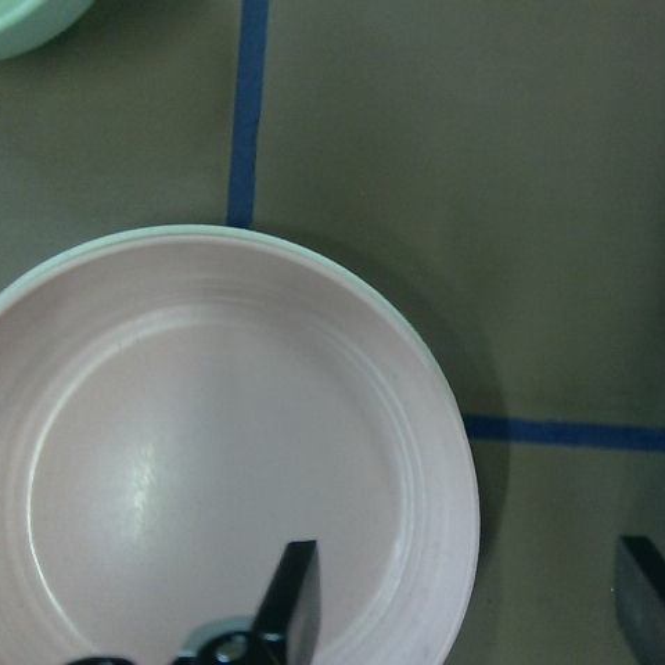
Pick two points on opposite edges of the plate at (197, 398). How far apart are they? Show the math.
Physical span: about 15.7 cm
Opposite edges: (223, 227), (223, 619)
Span in the image = 619 - 227 = 392 px
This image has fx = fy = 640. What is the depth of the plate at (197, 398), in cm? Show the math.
Depth = focal length * physical span / span in the image = 640 * 15.7 / 392 = 25.6 cm
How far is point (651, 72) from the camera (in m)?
0.259
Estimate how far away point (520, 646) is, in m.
0.277
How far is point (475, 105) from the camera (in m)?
0.256
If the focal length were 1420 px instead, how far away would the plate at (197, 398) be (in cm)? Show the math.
Depth = focal length * physical span / span in the image = 1420 * 15.7 / 392 = 56.9 cm
